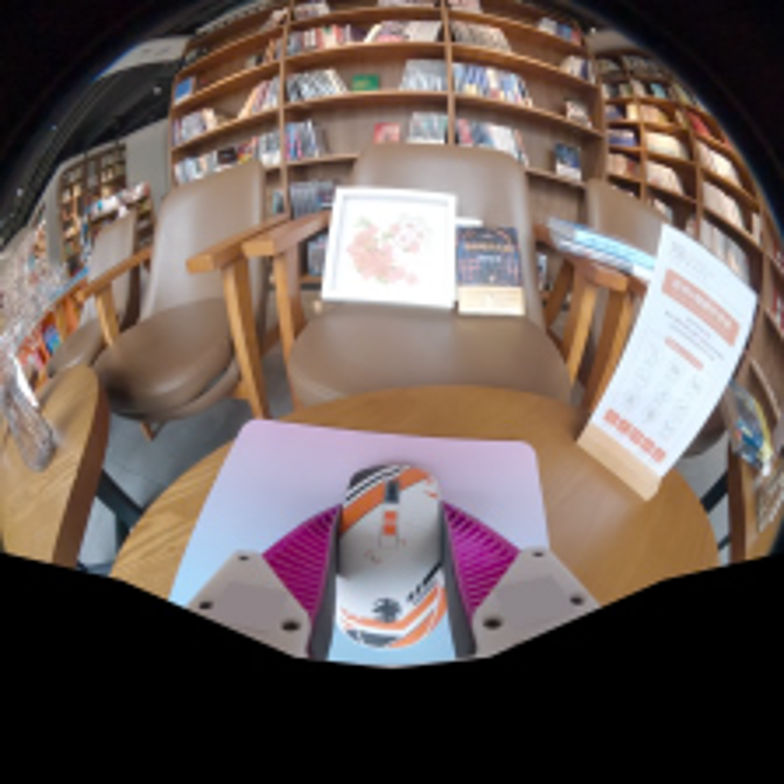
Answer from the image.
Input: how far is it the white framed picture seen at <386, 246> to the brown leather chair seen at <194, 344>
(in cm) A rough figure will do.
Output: 48cm
